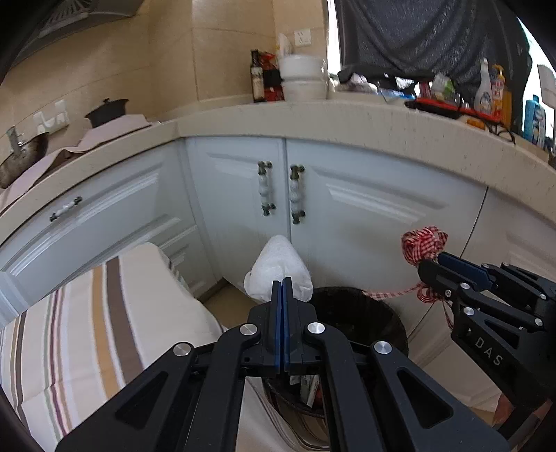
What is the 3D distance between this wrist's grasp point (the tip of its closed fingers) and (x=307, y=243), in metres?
0.341

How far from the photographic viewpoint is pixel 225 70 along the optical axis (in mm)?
627

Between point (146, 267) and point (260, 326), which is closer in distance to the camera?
point (260, 326)

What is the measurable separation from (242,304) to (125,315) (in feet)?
2.454

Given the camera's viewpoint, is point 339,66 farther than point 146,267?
Yes

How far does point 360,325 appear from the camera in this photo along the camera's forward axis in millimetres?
429

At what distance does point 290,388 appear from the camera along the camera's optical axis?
13.54 inches

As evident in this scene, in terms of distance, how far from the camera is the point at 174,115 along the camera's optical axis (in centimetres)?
75.4

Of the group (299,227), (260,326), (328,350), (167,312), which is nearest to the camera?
(328,350)

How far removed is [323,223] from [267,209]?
0.122 metres

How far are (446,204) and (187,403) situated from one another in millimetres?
337

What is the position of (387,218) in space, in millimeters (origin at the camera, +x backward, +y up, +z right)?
(-313, 24, 171)

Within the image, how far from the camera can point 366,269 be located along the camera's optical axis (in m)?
0.391

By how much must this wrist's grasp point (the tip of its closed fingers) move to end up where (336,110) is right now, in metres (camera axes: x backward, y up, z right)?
(-0.116, 0.201, 0.075)

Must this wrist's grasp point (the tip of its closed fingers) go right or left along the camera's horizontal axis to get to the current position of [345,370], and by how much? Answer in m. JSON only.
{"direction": "right", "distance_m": 0.021}

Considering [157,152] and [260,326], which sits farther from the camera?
[157,152]

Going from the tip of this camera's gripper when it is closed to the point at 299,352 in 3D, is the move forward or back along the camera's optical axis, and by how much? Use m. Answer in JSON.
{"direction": "back", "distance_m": 0.060}

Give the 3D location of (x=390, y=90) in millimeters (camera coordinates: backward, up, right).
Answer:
(-570, 523, 398)

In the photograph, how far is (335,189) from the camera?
1.159ft

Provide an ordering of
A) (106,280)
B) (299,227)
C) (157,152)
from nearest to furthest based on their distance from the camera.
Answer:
(106,280), (299,227), (157,152)

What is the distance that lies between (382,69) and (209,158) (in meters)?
0.703

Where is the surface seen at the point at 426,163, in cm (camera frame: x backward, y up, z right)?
(-22.5, 9.3, 19.5)

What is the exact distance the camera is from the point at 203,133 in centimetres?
47.4

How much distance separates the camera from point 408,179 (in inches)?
10.12

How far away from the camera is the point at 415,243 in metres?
0.150

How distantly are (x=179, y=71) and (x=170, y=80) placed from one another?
99 mm

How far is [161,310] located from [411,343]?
52.0 centimetres
